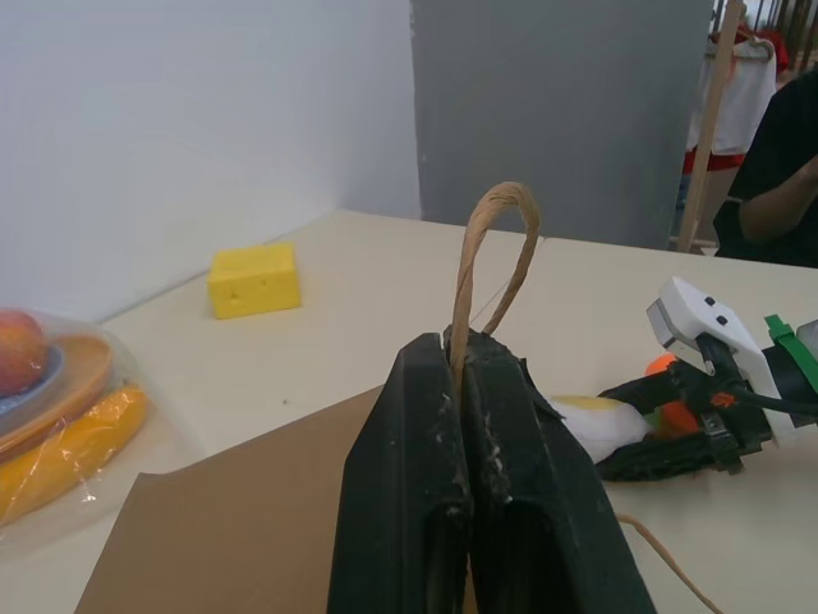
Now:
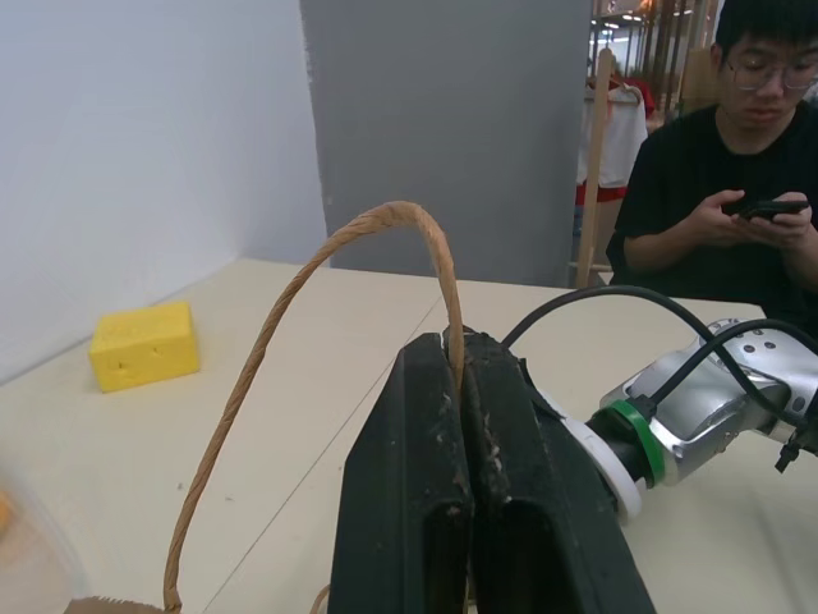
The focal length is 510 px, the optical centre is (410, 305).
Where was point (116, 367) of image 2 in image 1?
[230, 297]
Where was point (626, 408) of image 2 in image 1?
moved
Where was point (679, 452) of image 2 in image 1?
moved
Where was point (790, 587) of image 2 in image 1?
out of view
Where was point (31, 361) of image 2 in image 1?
[158, 287]
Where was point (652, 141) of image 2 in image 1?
[780, 100]
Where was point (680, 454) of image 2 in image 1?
moved
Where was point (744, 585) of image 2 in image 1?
out of view
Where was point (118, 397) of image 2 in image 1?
[230, 323]
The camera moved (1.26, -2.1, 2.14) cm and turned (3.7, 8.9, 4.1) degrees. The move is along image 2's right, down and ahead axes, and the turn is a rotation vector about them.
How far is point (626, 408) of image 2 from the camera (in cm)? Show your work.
Same point in image 1: it moved, so can't triangulate
Estimated depth ≈ 28.1 cm
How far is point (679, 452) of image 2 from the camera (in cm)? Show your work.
Same point in image 1: it moved, so can't triangulate
Estimated depth ≈ 26.5 cm
